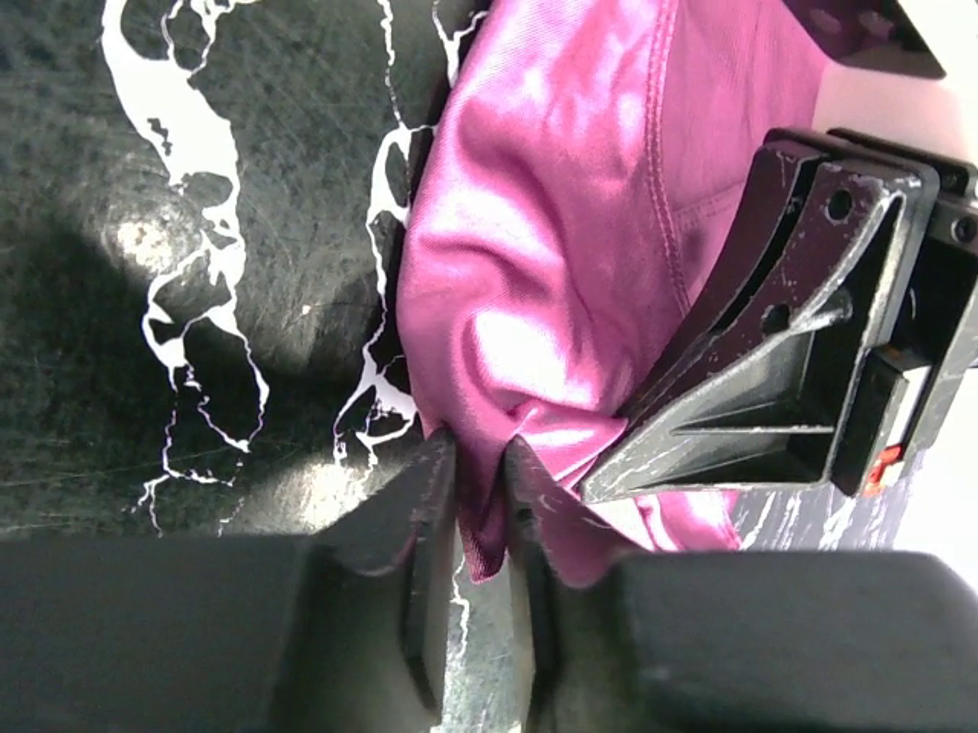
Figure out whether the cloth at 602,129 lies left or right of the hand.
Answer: I'm going with right.
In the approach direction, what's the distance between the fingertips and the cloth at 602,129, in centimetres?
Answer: 9.0 centimetres from the fingertips.
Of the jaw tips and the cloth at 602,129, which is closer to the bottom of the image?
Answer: The jaw tips are closer to the bottom edge than the cloth at 602,129.
